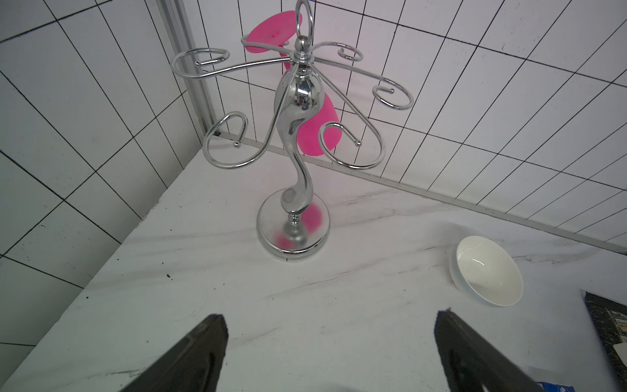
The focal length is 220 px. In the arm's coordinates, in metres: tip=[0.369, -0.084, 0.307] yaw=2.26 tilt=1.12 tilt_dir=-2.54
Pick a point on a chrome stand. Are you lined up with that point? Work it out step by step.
Chrome stand: pixel (292, 144)
Spot straight below the gripper: (289, 357)
Gap right in the picture ≈ -0.024 m
Gap up in the picture ≈ 0.205 m
Picture right, in the arm's axes = (cos(yaw), sin(yaw)) = (cos(2.26), sin(2.26)) = (-0.636, 0.772)
Picture up, in the arm's axes = (-sin(yaw), cos(yaw)) = (-0.772, -0.636)
Move = gap right × picture right + gap up × picture up = -0.024 × (-0.636, 0.772) + 0.205 × (-0.772, -0.636) = (-0.143, -0.149) m
Goal = tip + move = (0.369, -0.084) + (-0.143, -0.149) = (0.226, -0.233) m
Length of the move = √((-0.143)² + (-0.149)²) = 0.207 m
Lined up (within 0.02 m)? 0.207 ≥ 0.02, so no
